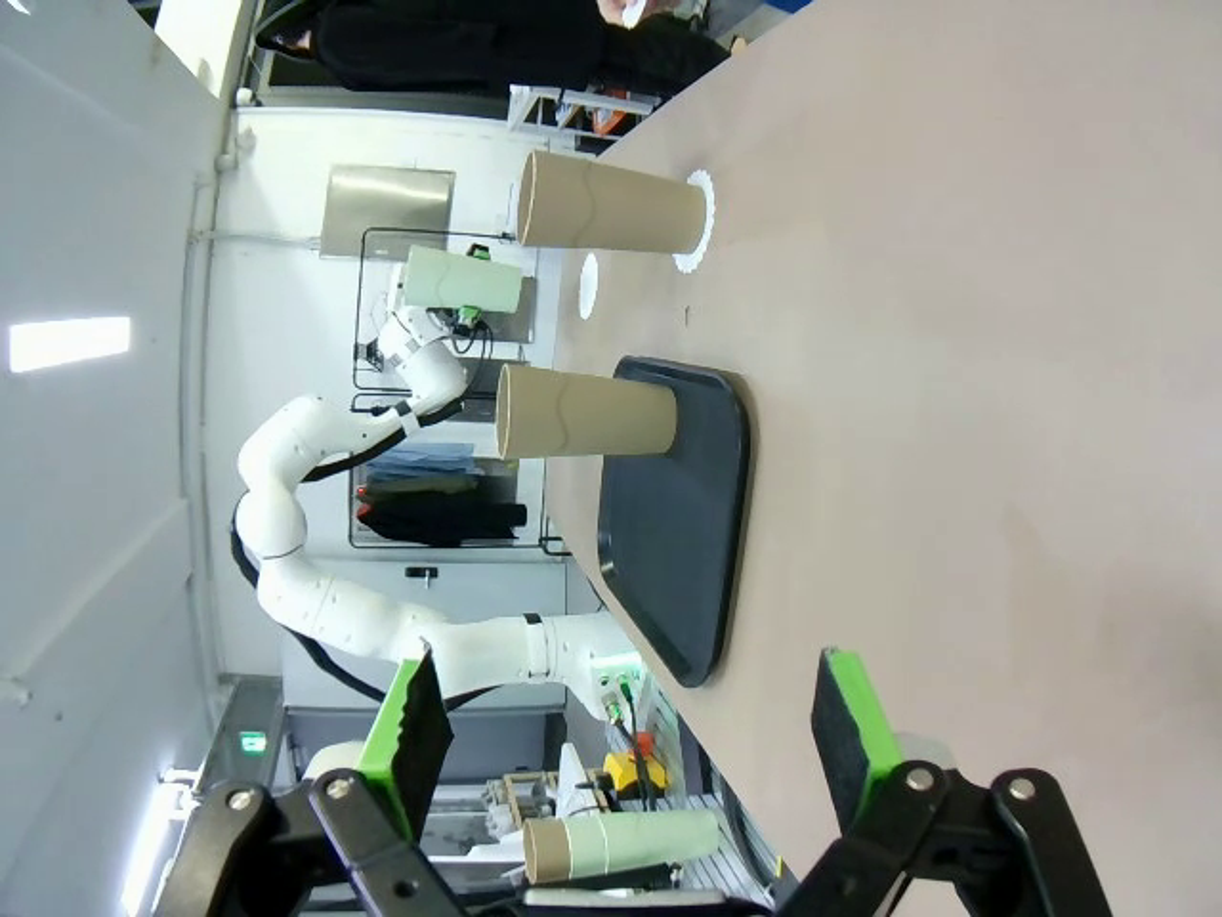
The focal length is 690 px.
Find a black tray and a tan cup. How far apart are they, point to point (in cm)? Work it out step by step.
Black tray: at (674, 516), depth ~ 62.3 cm
Tan cup: at (581, 411), depth ~ 59.7 cm
Offset across the image ~ 12.4 cm
Depth offset = 62.3 - 59.7 = 2.6 cm
Straight-line distance = sqrt(offset across the image**2 + depth offset**2) = sqrt(12.4**2 + 2.6**2) = 12.7 cm
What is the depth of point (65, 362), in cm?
205.3
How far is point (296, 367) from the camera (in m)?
3.912
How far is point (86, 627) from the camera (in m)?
2.311
